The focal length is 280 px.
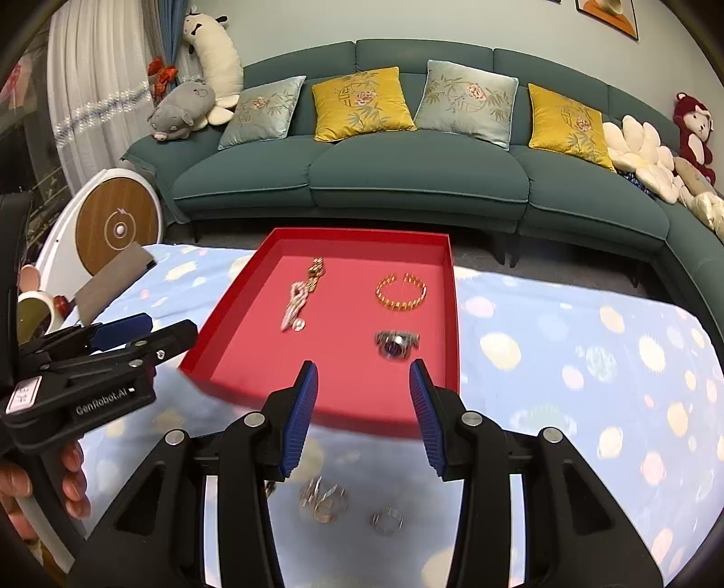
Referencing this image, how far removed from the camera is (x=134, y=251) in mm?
447

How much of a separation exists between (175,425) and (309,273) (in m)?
0.246

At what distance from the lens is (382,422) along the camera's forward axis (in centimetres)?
17.8

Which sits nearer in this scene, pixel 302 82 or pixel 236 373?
pixel 236 373

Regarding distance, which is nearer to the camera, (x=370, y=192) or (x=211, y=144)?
(x=370, y=192)

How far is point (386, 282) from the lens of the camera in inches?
13.52

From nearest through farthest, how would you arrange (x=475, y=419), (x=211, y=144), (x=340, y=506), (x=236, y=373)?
(x=475, y=419)
(x=340, y=506)
(x=236, y=373)
(x=211, y=144)

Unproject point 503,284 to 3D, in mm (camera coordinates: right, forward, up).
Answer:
(182, 326, 11)

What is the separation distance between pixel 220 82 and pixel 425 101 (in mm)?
1203

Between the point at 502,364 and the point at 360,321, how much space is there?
6.18 inches

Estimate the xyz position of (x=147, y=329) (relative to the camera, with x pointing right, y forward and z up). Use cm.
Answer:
(-17.1, 17.2, -2.8)

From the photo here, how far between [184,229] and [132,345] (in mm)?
1551

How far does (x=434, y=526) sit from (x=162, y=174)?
1.444 m

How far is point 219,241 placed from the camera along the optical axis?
4.070ft

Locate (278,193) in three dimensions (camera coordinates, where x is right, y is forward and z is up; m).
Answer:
(-0.285, 0.880, 0.340)

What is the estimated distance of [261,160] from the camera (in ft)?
2.966

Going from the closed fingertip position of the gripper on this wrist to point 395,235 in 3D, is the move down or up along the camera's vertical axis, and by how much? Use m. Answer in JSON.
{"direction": "up", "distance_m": 0.109}

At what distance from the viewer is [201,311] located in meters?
0.329

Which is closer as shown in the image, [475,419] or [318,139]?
[475,419]

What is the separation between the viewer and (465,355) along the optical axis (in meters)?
0.259

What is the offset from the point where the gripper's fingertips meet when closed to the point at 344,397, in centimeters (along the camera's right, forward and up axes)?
(-1.7, 10.9, -5.7)

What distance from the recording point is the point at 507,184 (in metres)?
0.702

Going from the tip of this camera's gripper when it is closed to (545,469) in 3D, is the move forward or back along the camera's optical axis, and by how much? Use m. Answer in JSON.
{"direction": "back", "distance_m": 0.077}

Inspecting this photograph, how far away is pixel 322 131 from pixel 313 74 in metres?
0.501

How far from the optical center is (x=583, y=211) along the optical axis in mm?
636

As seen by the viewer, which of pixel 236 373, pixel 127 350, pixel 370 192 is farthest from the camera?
pixel 370 192

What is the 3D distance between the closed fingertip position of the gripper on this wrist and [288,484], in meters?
0.140
